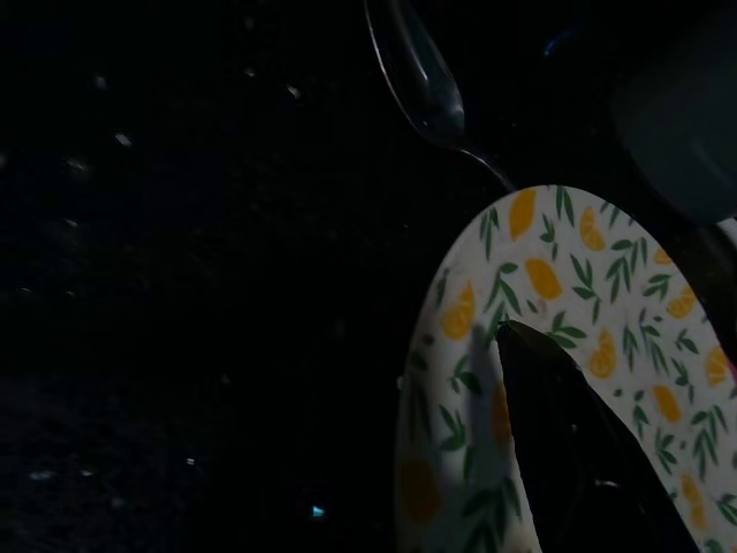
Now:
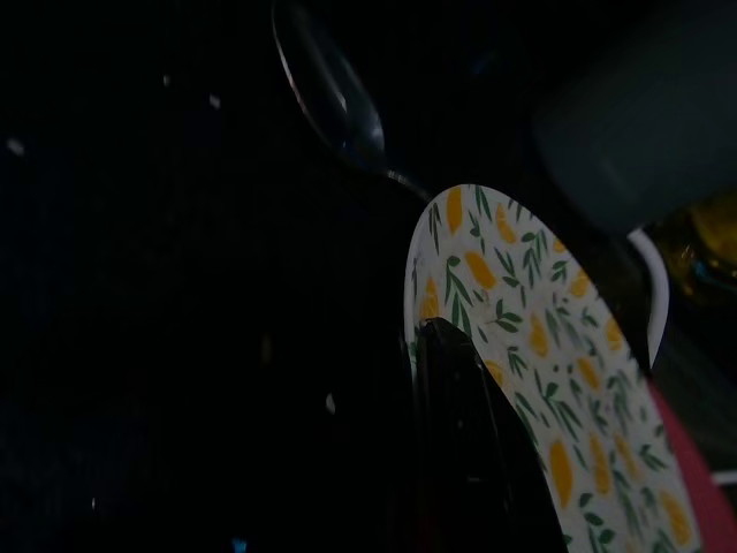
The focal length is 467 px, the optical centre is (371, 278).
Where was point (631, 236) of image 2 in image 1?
[722, 224]
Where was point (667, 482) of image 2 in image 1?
out of view
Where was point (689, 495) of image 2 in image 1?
out of view
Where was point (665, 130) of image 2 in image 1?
out of view
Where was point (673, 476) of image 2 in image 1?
out of view
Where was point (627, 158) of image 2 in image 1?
[718, 134]
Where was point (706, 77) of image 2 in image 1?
out of view
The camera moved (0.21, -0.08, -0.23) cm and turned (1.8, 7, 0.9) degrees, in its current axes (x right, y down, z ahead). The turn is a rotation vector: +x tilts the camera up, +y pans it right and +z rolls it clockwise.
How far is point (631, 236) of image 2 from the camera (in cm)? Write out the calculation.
In image 1: (722, 224)
Lens distortion: small
Without the rotation = (722, 224) rotated by (-1.8, -7, -0.9) degrees = (638, 238)
Disparity in x = 638 - 631 = 7 px, too small to triangulate
Depth ≈ 31.2 cm
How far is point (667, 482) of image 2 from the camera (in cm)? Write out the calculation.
In image 1: out of view, so can't triangulate
Depth ≈ 18.1 cm
